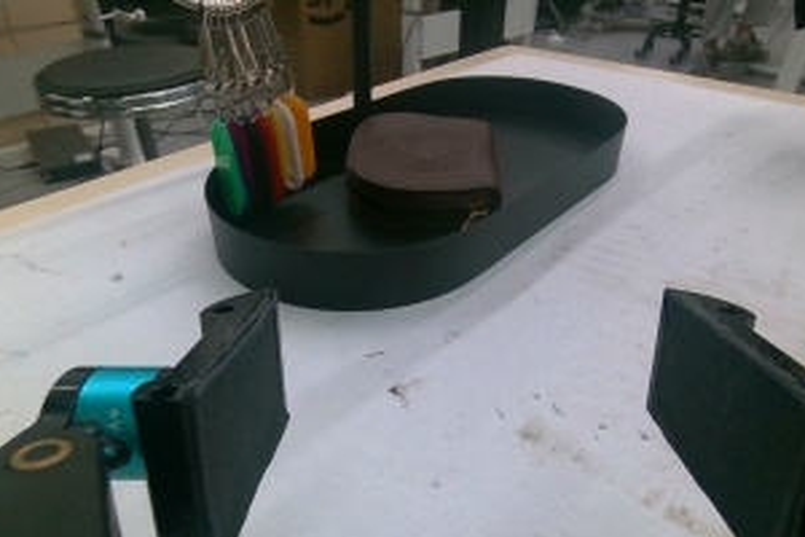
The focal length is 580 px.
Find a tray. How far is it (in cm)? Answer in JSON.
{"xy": [339, 259], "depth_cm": 23.8}
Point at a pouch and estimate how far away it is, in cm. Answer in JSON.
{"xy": [422, 167], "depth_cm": 31.1}
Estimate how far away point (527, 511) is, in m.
0.176
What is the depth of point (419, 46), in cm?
210.0
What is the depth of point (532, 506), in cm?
17.7
